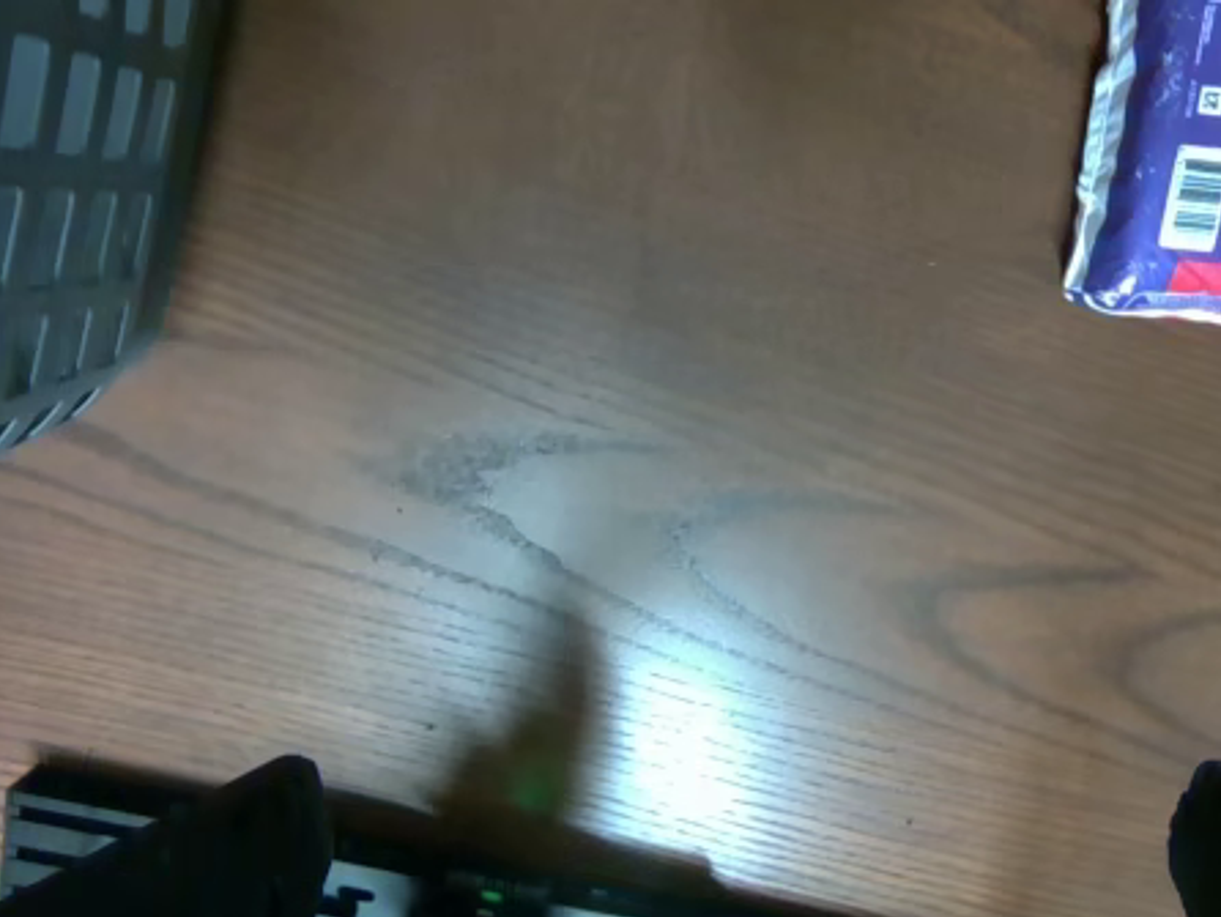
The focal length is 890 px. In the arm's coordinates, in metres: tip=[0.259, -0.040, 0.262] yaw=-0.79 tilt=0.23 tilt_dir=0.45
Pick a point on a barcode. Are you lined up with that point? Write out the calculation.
Barcode: pixel (1205, 162)
Where the gripper would land: (691, 420)
Gap right in the picture ~ 0.170 m
Gap up in the picture ~ 0.095 m
Picture right, in the arm's axes = (cos(yaw), sin(yaw)) = (cos(-0.79), sin(-0.79)) = (0.704, -0.710)
Picture up, in the arm's axes = (-sin(yaw), cos(yaw)) = (0.710, 0.704)
Move = gap right * picture right + gap up * picture up = 0.170 * (0.704, -0.710) + 0.095 * (0.710, 0.704) = (0.187, -0.054) m
Target = tip + move = (0.259, -0.040) + (0.187, -0.054) = (0.446, -0.094) m
Distance to move = sqrt(0.187**2 + (-0.054)**2) = 0.195 m
Lined up (within 0.02 m)? 0.195 >= 0.02, so no
